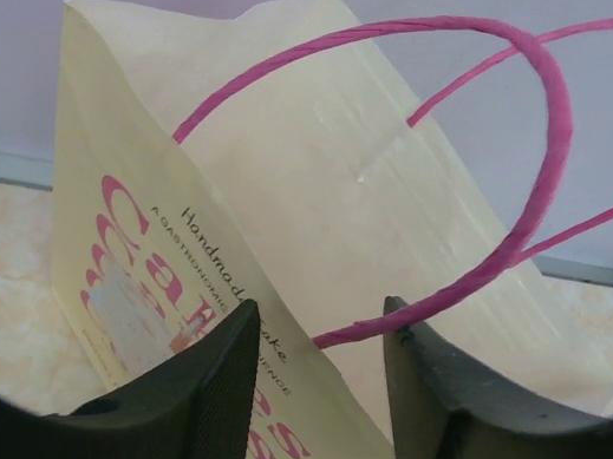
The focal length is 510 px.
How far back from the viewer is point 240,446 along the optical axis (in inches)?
4.05

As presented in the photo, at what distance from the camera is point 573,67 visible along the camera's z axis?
1.089 feet

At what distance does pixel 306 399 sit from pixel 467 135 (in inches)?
11.72

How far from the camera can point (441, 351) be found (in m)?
0.100

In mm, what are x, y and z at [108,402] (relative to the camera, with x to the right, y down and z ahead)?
(-30, 26, 76)

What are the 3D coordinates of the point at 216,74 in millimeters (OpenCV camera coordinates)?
(-36, -62, 207)

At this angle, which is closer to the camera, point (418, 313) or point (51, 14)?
point (418, 313)

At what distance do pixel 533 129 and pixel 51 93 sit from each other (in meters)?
0.352

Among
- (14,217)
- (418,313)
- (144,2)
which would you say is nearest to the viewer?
(418,313)

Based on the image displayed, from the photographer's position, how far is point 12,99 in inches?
14.08

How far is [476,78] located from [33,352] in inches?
14.20

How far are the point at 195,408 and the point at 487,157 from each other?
39.9 centimetres

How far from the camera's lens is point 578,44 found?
314 mm

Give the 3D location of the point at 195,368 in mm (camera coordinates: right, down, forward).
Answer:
(-20, 25, 92)

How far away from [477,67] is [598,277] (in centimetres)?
45.2

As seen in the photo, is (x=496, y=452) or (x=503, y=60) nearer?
(x=496, y=452)

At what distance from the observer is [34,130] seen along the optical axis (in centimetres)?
38.7

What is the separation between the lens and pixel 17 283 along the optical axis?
1.228 feet

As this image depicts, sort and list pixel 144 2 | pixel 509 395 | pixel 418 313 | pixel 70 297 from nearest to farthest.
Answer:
1. pixel 509 395
2. pixel 418 313
3. pixel 144 2
4. pixel 70 297

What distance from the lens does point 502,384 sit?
8.2cm

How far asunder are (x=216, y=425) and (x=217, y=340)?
29mm

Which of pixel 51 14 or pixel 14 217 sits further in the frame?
pixel 14 217

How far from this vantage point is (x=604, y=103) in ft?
1.198
